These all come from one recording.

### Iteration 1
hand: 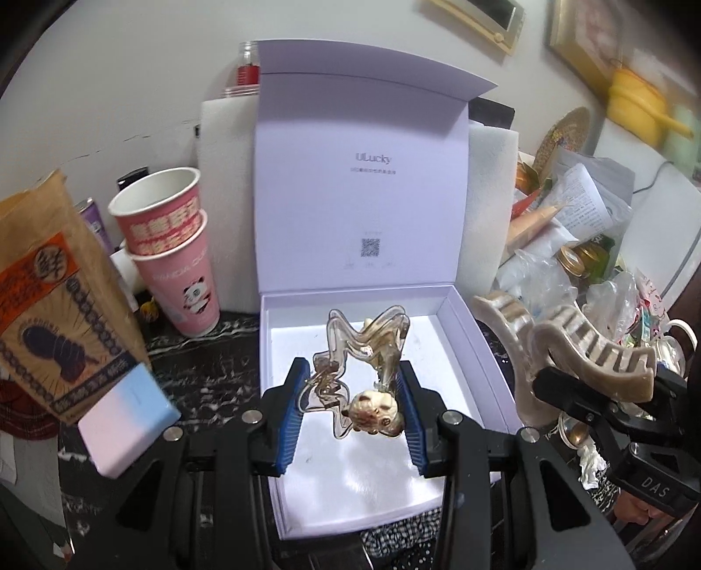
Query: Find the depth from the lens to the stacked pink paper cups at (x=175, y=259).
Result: 7.6 in.
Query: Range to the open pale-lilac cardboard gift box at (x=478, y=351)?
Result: 10.5 in.

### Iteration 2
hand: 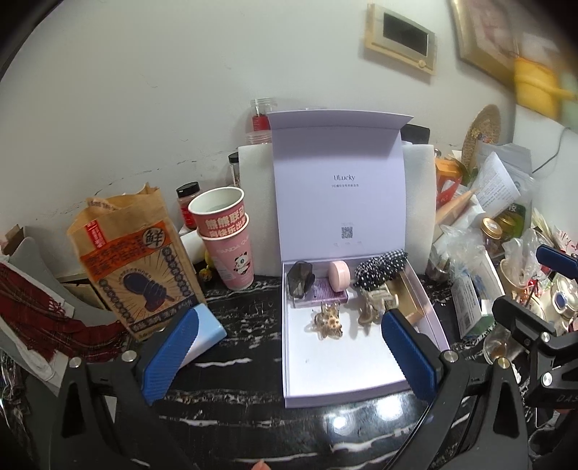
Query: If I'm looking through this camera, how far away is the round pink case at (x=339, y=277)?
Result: 13.2 in.
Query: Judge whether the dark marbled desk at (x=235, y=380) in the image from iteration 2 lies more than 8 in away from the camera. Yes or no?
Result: Yes.
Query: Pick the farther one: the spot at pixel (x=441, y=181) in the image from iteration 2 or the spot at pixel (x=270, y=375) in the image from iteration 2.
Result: The spot at pixel (x=441, y=181) in the image from iteration 2.
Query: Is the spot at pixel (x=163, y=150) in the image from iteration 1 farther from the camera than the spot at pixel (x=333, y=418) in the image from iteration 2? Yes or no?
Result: Yes.
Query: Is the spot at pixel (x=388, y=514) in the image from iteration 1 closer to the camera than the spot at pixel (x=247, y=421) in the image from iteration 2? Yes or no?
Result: Yes.
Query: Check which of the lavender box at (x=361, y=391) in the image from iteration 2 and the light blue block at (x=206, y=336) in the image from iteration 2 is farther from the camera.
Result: The light blue block.
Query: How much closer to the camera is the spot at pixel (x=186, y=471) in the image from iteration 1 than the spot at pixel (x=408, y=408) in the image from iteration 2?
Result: 6.0 in.
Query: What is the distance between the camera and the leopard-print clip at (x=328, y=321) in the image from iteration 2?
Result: 12.2 in.
